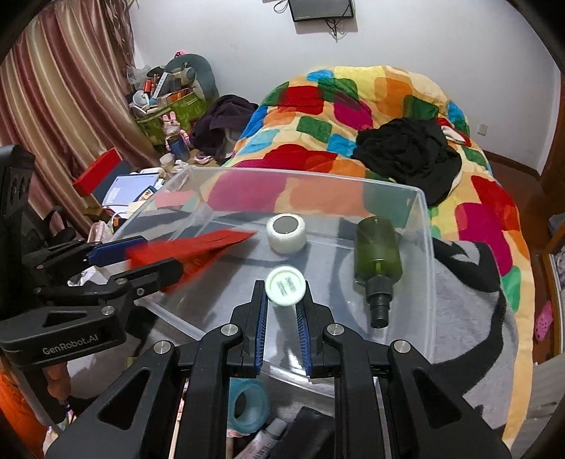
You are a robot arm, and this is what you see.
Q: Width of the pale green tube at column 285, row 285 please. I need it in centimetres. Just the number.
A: 2.0
